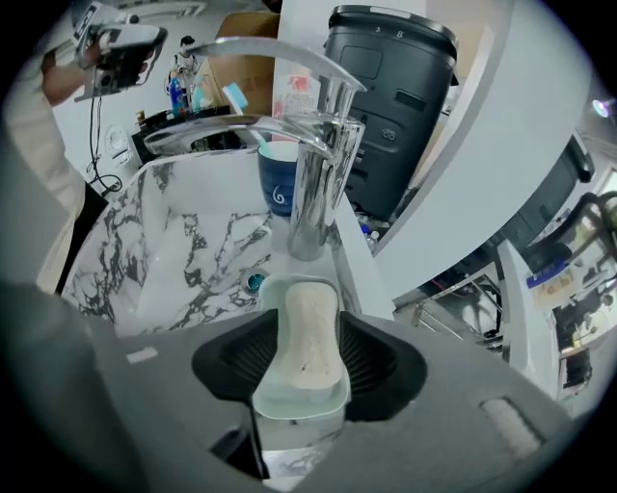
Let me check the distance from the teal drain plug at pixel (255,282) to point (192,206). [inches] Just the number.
11.0

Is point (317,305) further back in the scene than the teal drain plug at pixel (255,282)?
No.

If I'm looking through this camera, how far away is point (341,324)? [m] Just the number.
0.089

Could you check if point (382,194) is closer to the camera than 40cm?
No.

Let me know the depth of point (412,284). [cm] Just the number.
47.9

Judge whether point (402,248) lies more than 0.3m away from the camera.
Yes.

